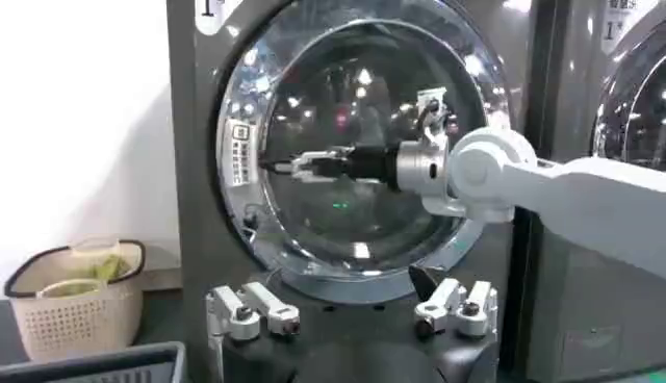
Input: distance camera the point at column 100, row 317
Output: 0.875 m.
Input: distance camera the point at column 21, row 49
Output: 1.085 m.
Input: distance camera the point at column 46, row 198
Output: 1.178 m.
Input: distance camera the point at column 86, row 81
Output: 1.151 m.
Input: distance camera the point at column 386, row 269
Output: 0.625 m.
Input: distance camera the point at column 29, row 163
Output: 1.146 m.
